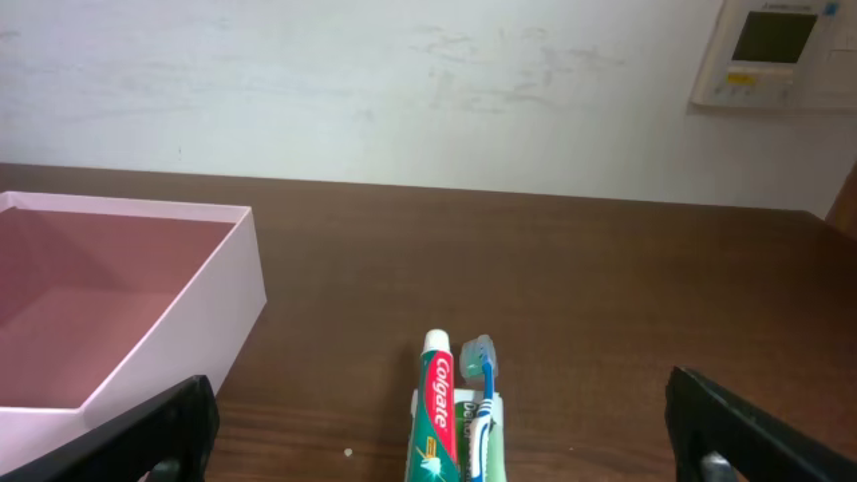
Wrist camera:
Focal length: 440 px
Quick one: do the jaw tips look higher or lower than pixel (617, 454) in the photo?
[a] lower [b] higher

[b]

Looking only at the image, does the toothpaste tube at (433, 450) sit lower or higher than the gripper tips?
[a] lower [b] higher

[a]

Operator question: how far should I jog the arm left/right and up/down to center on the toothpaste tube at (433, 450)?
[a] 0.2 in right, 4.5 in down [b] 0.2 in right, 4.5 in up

[a]

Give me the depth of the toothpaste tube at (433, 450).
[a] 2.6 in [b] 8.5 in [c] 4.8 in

[b]

